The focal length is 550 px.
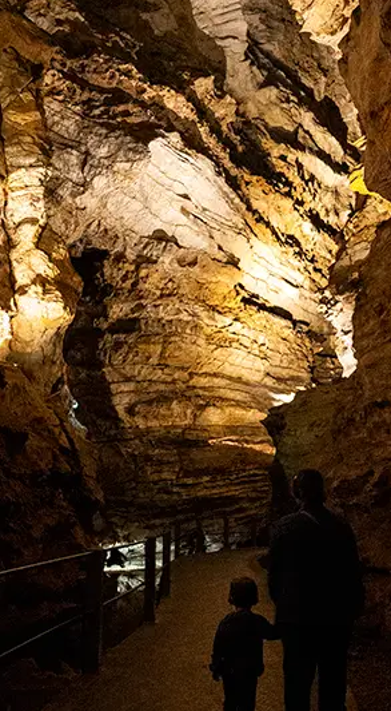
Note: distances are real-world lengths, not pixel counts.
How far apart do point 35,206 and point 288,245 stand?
800cm

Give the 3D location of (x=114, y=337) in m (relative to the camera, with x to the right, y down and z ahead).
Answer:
(-2.35, -0.51, 16.10)

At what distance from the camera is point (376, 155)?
6.54 meters

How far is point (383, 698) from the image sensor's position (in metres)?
4.43

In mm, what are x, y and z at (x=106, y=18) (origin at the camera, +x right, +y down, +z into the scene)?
(-2584, -9846, 16598)

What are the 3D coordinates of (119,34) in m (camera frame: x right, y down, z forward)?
(-2.09, -8.95, 15.79)

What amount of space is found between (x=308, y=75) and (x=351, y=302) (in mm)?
8018

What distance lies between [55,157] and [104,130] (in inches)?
56.7

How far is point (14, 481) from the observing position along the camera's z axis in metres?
7.84

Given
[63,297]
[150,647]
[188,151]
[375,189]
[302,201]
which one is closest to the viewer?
[150,647]

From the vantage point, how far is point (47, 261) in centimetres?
1250

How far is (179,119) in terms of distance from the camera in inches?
597

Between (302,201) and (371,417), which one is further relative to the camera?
(302,201)

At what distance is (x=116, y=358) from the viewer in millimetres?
16005

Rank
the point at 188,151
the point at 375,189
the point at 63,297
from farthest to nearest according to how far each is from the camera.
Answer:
1. the point at 188,151
2. the point at 63,297
3. the point at 375,189

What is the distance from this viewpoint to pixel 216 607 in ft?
24.5

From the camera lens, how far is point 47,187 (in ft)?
46.3

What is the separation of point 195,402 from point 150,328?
103 inches

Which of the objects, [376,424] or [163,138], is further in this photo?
[163,138]

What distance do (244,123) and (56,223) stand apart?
267 inches

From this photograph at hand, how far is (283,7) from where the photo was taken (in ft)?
62.3

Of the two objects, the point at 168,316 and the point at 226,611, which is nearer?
the point at 226,611

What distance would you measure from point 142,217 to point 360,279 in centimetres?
858
